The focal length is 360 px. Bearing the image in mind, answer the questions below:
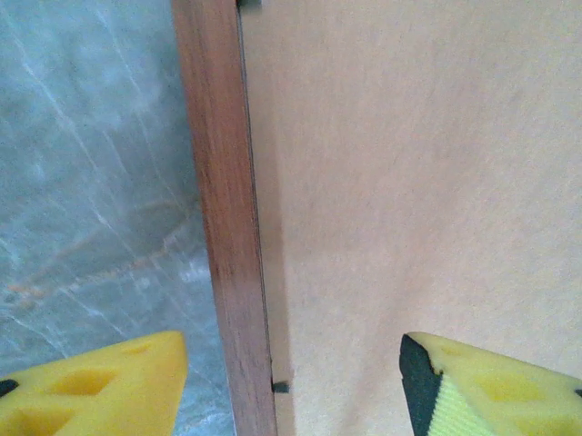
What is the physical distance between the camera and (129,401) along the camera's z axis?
0.222 ft

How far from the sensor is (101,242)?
113 mm

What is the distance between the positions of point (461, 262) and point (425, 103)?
66mm

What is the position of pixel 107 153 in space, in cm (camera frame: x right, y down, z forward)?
(-5.2, -1.9, 10.4)

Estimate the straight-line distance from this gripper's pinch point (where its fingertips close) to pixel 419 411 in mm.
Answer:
33

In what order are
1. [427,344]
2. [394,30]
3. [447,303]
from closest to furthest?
[427,344], [394,30], [447,303]

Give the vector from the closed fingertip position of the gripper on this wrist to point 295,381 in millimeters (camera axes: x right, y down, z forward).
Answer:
(2, 32, 51)

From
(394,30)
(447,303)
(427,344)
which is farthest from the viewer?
(447,303)

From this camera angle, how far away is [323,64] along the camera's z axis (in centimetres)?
10.5

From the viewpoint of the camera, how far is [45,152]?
0.101m

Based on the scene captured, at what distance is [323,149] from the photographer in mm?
114

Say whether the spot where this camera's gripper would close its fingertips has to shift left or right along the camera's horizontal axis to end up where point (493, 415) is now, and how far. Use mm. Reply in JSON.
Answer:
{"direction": "right", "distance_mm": 31}

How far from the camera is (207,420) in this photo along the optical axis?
0.146 metres

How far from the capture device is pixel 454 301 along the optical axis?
0.147 metres

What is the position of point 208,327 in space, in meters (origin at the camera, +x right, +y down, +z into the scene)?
(-0.029, 0.040, 0.131)

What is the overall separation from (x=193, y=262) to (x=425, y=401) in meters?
0.080

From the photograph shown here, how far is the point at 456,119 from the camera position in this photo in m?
0.119

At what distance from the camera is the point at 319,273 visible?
0.427 ft

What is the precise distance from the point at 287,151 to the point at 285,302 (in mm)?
55

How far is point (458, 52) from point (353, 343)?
112 millimetres

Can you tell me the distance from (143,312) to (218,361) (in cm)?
3.5

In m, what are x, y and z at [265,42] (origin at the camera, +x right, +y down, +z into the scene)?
(-0.006, -0.050, 0.101)

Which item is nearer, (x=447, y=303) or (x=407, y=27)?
(x=407, y=27)

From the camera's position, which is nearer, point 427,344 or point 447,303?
point 427,344

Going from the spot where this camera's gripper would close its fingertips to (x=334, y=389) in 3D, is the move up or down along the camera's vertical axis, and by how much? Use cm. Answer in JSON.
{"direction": "down", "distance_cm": 3.8}

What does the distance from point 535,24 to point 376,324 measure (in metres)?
0.118

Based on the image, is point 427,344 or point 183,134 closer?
point 427,344
